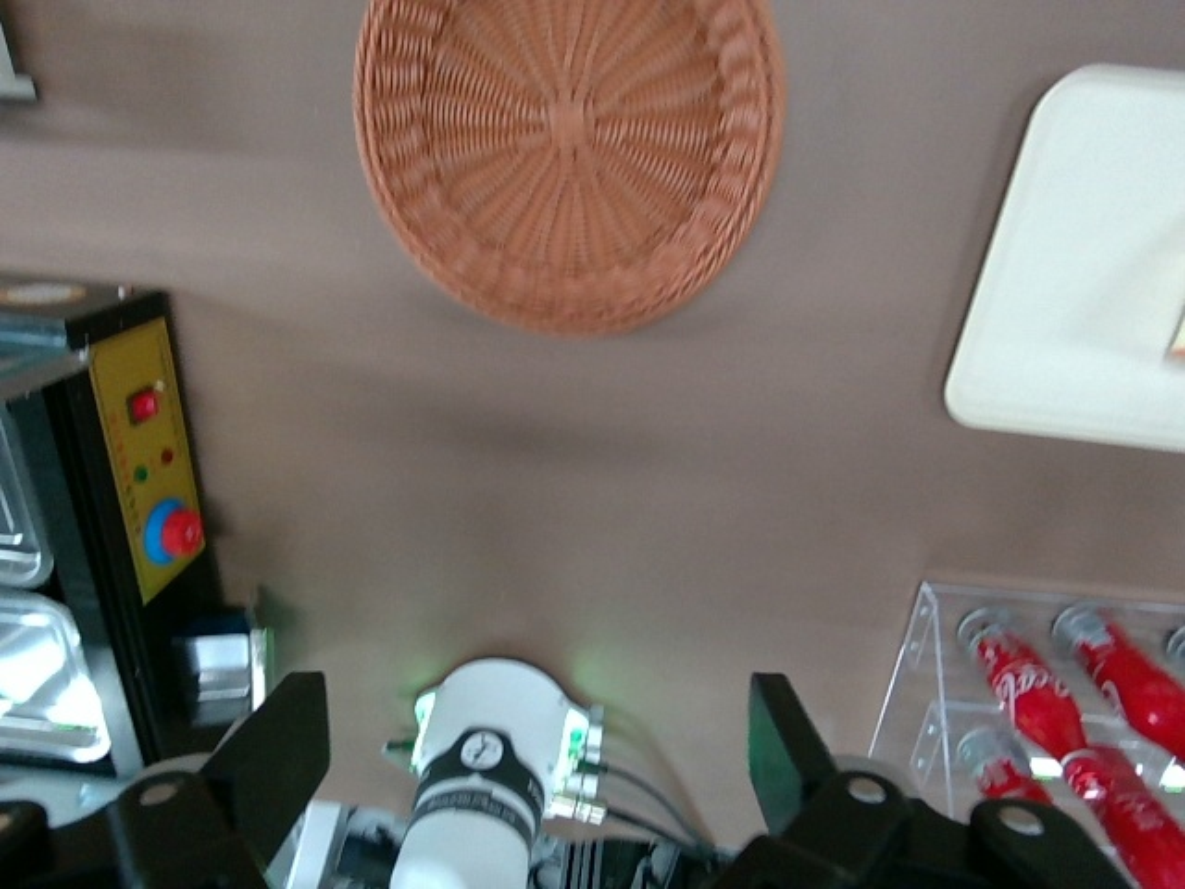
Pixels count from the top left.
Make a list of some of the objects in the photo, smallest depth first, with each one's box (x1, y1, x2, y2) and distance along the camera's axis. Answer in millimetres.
red soda bottle: [1063, 746, 1185, 889], 483 mm
round wicker basket: [354, 0, 785, 335], 542 mm
white plastic tray: [946, 65, 1185, 450], 562 mm
red soda bottle: [957, 607, 1087, 761], 570 mm
red soda bottle: [1054, 604, 1185, 759], 571 mm
black and yellow machine: [0, 274, 226, 776], 581 mm
clear plastic container: [0, 406, 54, 589], 611 mm
red soda bottle: [957, 726, 1052, 804], 617 mm
clear plastic container: [0, 591, 111, 763], 692 mm
clear acrylic bottle rack: [870, 583, 1185, 848], 724 mm

